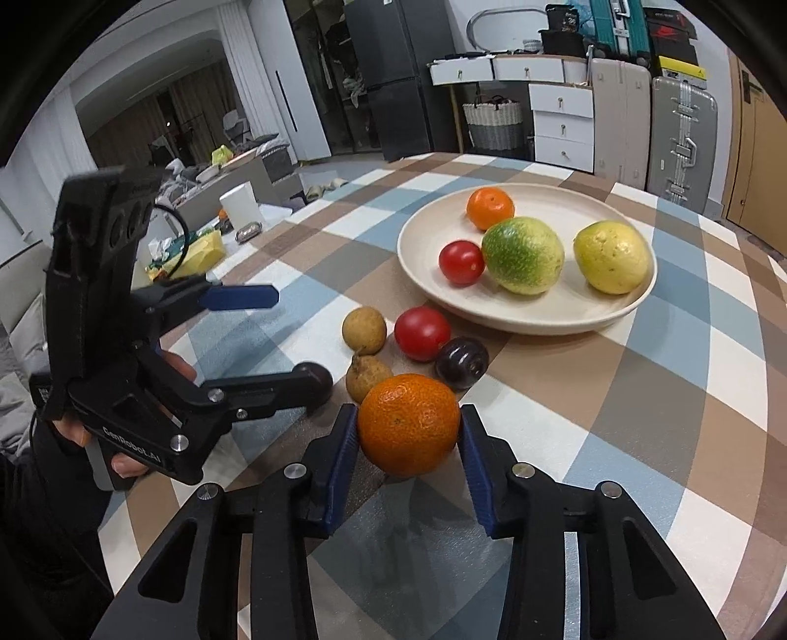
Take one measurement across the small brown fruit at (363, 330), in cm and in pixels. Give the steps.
Physical size ≈ 2.9 cm
Opposite edges: (342, 330), (386, 330)
Apparent size = 386 - 342 = 44 px
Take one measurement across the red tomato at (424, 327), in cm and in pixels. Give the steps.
Physical size ≈ 3.1 cm
Opposite edges: (404, 353), (437, 311)
Apparent size = √((437 - 404)² + (353 - 311)²) = 53 px
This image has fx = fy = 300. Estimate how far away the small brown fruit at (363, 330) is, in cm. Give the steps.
Distance from the camera = focal length × physical size / apparent size = 300 × 2.9 / 44 = 19.8 cm
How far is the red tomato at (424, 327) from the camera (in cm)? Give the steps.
Distance from the camera = focal length × physical size / apparent size = 300 × 3.1 / 53 = 17.5 cm
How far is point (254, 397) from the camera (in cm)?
12.3
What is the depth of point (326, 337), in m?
0.223
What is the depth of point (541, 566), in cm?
4.4
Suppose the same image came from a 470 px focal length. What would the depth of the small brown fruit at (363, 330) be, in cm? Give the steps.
Distance from the camera = focal length × physical size / apparent size = 470 × 2.9 / 44 = 31.0 cm
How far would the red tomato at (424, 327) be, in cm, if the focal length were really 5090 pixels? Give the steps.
Distance from the camera = focal length × physical size / apparent size = 5090 × 3.1 / 53 = 297.7 cm
